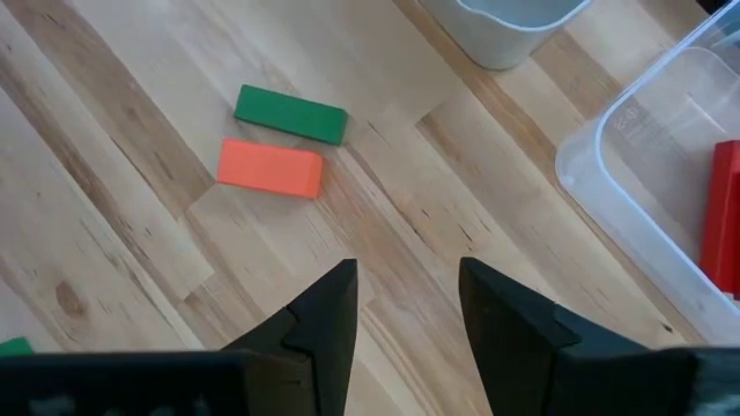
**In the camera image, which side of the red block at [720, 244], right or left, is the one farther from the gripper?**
right

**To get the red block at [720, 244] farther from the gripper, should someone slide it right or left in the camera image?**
right

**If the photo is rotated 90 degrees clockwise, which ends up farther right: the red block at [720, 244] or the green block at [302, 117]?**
the green block

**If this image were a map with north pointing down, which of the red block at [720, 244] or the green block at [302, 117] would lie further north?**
the red block

